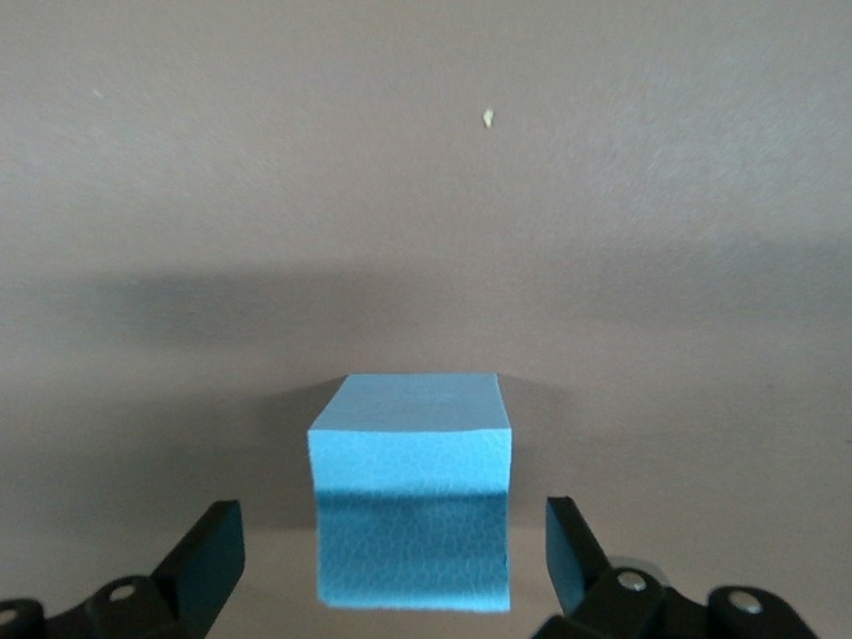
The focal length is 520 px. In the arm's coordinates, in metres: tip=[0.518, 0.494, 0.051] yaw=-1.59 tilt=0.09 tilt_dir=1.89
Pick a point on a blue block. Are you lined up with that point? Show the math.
Blue block: at (410, 453)
Going straight down, the gripper lands at: (395, 509)
Error right in the picture ~ 0.007 m
Error up in the picture ~ 0.027 m
Picture right, in the arm's axes = (cos(yaw), sin(yaw)) = (cos(-1.59), sin(-1.59)) = (-0.019, -1.000)
Picture up, in the arm's axes = (-sin(yaw), cos(yaw)) = (1.000, -0.019)
Move = error right * picture right + error up * picture up = 0.007 * (-0.019, -1.000) + 0.027 * (1.000, -0.019) = (0.027, -0.008) m
New position = tip + move = (0.518, 0.494) + (0.027, -0.008) = (0.545, 0.486) m
Length of the move = sqrt(0.027**2 + (-0.008)**2) = 0.028 m
Lined up (within 0.02 m)? 0.028 >= 0.02, so no
